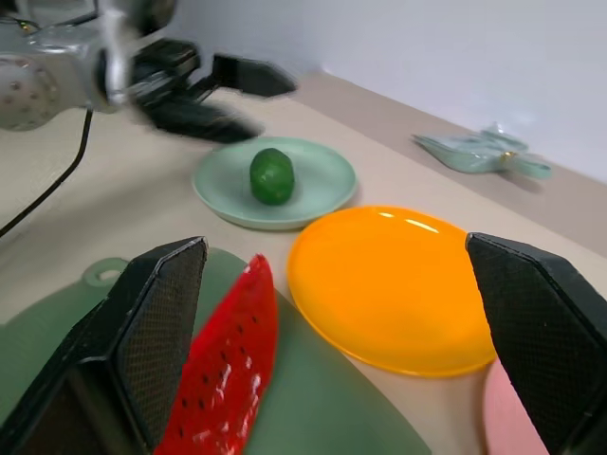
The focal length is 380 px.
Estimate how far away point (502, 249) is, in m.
0.083
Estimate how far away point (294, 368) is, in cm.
26.6
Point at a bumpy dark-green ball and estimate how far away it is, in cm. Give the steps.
Position in the image: (273, 176)
Edges: (272, 148), (272, 205)
Apparent span = 205 - 148 = 57 px
Physical span ≈ 6.7 cm
Depth = focal length * physical span / apparent span = 380 * 6.7 / 57 = 44.7 cm
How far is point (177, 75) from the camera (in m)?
0.284
